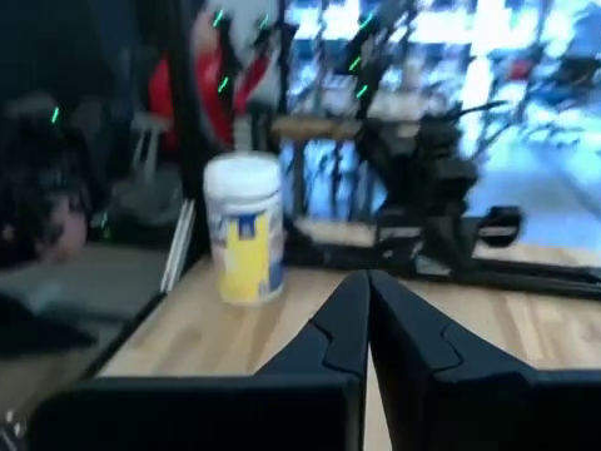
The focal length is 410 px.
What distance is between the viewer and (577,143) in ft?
13.046

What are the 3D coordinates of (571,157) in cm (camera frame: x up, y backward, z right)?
(64.3, -361.6, 255.2)

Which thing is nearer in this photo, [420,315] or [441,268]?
[420,315]

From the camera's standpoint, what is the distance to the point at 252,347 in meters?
0.561

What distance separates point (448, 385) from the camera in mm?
55

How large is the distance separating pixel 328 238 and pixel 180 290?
0.285m

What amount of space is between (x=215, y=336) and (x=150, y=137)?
186.5 centimetres

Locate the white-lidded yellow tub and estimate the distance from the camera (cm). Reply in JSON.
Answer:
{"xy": [247, 229], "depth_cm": 57.6}

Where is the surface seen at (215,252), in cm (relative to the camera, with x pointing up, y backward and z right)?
(-3.9, -61.5, -12.3)

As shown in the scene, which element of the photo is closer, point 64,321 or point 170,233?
point 64,321

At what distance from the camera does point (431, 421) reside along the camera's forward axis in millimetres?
62

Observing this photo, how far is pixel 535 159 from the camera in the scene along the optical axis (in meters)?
3.574

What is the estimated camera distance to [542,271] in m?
0.675

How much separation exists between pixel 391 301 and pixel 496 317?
1.953ft

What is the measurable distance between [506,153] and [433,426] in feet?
13.942

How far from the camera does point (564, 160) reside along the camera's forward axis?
3550 millimetres

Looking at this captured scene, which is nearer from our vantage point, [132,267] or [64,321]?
[64,321]

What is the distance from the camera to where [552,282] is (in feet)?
2.123
